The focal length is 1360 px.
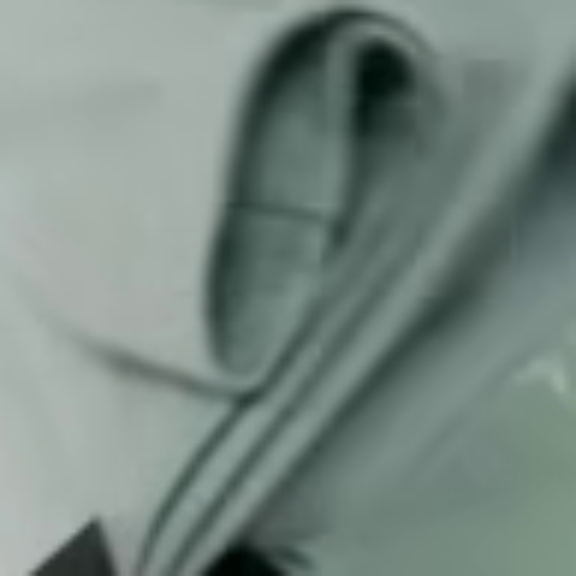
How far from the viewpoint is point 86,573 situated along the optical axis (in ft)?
0.538

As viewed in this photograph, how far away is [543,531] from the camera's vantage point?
296mm

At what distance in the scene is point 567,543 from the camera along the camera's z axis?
0.968 ft

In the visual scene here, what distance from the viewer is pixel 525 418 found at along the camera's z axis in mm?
290
